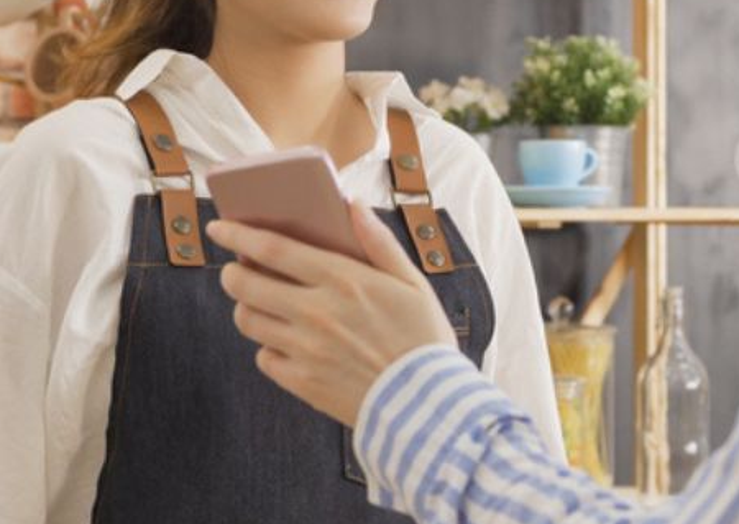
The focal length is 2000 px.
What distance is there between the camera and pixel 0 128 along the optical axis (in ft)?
10.1

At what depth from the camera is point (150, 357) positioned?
1.83 meters

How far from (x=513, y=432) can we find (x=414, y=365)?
0.24ft

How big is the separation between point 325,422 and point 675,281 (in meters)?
1.77

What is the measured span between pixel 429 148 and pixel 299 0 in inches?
8.1

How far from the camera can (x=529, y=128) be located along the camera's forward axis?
310 centimetres

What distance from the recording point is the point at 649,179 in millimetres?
3481

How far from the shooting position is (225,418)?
185 cm

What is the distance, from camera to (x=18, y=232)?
5.93 feet

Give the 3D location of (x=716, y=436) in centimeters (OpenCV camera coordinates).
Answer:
(63, 32, 359)

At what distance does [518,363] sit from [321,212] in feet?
3.18

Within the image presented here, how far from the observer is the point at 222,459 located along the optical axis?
1.85m

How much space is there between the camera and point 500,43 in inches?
135

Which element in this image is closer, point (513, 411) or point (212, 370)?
point (513, 411)

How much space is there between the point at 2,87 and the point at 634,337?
3.80 feet

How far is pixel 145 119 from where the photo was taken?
6.30 ft

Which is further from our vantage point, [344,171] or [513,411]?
[344,171]

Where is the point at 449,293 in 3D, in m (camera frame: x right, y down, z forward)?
(0.08, 0.03, 1.96)

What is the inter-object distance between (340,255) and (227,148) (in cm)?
88

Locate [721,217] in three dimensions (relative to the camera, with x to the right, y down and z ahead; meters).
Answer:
(0.56, -0.07, 3.17)
